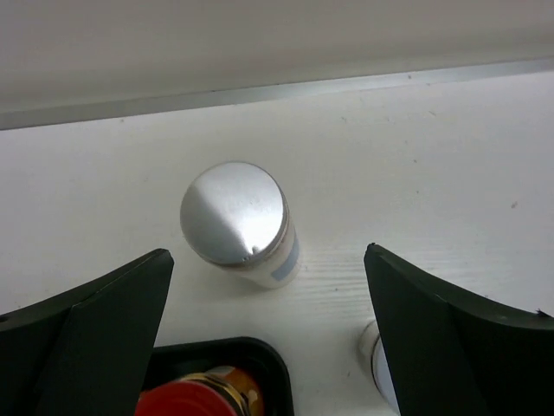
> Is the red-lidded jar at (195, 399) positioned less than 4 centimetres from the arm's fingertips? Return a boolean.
false
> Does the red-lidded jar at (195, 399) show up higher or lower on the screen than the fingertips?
lower
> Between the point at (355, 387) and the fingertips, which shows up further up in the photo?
the fingertips
